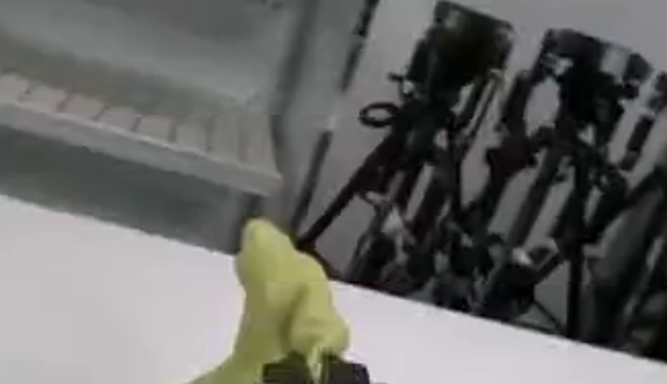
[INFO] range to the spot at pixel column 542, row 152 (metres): 1.32
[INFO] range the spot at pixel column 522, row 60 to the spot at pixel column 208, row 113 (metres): 0.77
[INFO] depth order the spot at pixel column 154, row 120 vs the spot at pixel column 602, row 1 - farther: spot at pixel column 602, row 1
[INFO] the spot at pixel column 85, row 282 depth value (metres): 0.48
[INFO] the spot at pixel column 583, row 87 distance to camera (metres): 1.27
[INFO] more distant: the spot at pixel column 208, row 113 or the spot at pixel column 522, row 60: spot at pixel column 522, row 60
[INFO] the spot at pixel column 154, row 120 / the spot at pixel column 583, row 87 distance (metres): 0.77
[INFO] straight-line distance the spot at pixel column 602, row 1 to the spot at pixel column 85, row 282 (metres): 1.52
